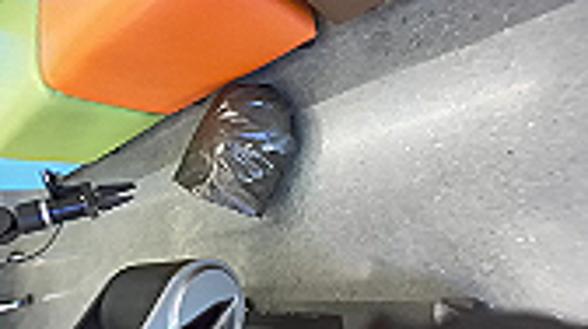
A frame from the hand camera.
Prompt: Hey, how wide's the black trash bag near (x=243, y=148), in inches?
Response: approx. 9.2 inches

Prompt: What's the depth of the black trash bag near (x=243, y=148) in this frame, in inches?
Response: approx. 28.4 inches

